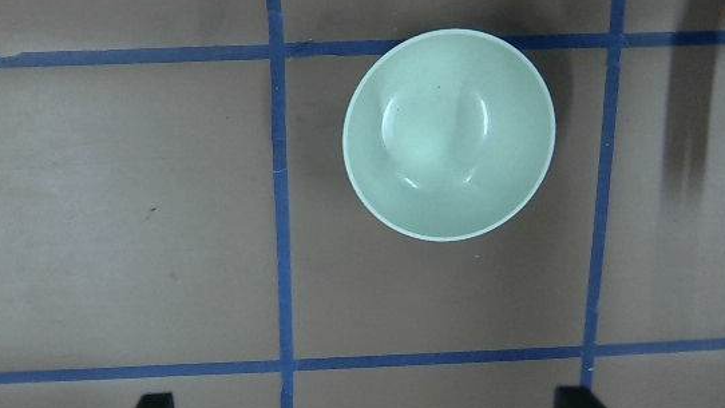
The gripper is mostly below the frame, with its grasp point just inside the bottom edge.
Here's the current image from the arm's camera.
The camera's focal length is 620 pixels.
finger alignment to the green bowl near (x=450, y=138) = 3.2 inches right and 2.3 inches up
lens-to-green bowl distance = 17.2 inches
